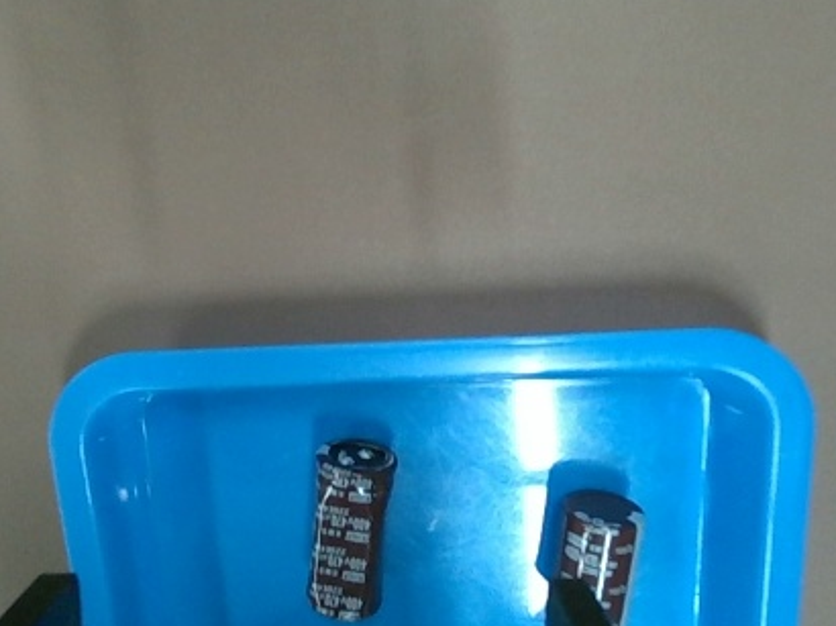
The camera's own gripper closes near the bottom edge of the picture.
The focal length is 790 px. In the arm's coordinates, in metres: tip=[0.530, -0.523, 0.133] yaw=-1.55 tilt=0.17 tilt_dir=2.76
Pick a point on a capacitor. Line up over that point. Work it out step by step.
Capacitor: pixel (353, 470)
Spot straight below the gripper: (360, 395)
Gap right in the picture: about -0.001 m
Gap up in the picture: about -0.018 m
Picture right, in the arm's axes = (cos(yaw), sin(yaw)) = (cos(-1.55), sin(-1.55)) = (0.021, -1.000)
Picture up, in the arm's axes = (-sin(yaw), cos(yaw)) = (1.000, 0.021)
Move = gap right * picture right + gap up * picture up = -0.001 * (0.021, -1.000) + (-0.018) * (1.000, 0.021) = (-0.018, 0.001) m
Target = tip + move = (0.530, -0.523) + (-0.018, 0.001) = (0.512, -0.522) m
Distance to move = sqrt((-0.018)^2 + 0.001^2) = 0.018 m
Already lined up (within 0.02 m)? 0.018 < 0.02, so yes
